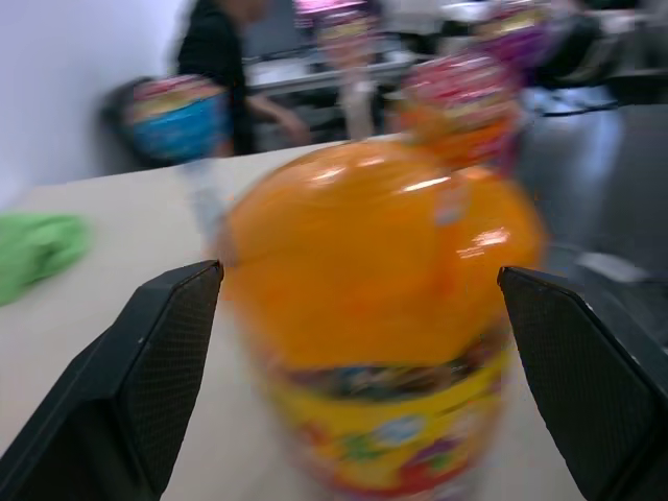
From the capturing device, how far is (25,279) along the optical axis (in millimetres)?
526

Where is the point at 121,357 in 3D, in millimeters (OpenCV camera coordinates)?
(-30, 15, 61)

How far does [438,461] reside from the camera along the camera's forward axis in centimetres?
17.6

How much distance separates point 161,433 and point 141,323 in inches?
0.72

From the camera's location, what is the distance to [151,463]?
0.065 m

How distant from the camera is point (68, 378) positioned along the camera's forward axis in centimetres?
5.9

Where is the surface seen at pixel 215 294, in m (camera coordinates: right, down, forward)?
(-0.027, 0.010, 0.100)

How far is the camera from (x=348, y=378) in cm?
14.3

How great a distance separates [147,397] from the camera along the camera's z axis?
63 millimetres

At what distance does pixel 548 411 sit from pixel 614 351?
2.3cm

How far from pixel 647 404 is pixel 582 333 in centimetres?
1.5

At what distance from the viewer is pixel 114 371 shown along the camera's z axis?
0.059 meters

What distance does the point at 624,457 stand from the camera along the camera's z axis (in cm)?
6.0

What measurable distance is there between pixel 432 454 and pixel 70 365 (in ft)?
0.498

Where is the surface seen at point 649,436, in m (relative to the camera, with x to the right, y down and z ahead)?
(0.044, 0.025, 0.057)

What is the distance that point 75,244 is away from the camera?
57.5cm

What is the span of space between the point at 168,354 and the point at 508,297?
0.255 feet
